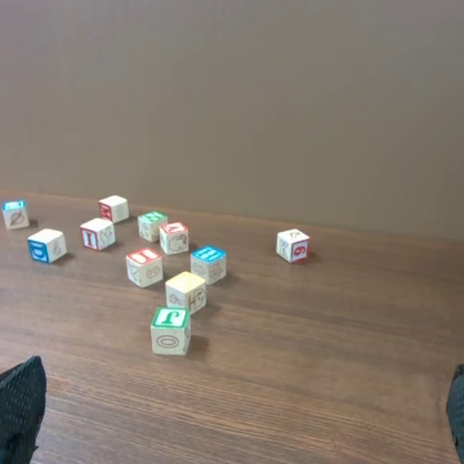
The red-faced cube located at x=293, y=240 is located 42.7 centimetres from the end effector's fingertips.
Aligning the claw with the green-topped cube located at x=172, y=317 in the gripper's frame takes 6.7 centimetres left and 15.0 centimetres down.
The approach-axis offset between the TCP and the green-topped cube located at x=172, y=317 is 22.9 centimetres.
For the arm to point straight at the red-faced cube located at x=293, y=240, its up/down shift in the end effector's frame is 15.4 centimetres down.
